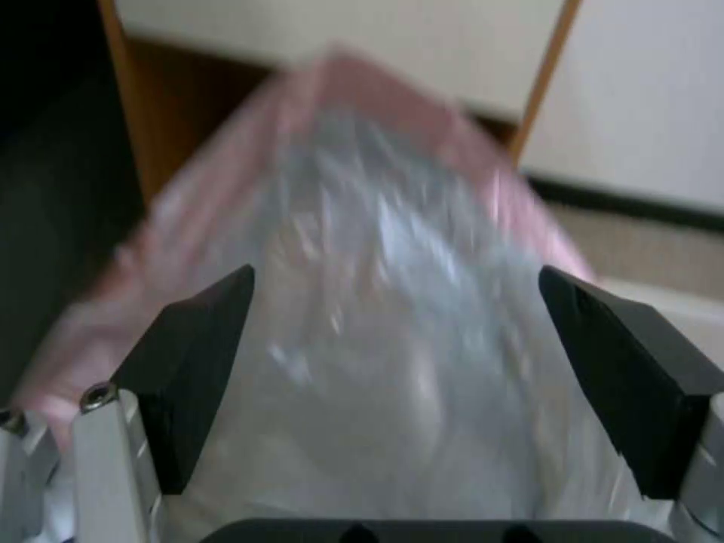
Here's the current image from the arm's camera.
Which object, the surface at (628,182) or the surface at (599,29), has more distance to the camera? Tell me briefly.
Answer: The surface at (628,182) is the farther one.
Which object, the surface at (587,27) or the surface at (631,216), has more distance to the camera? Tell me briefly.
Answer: The surface at (631,216) is the farther one.
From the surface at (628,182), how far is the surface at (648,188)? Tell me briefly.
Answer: Approximately 4.8 centimeters.
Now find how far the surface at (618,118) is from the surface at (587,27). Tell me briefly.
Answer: 16.5 centimeters
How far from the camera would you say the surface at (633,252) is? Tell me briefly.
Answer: Close to 77.0 centimeters.
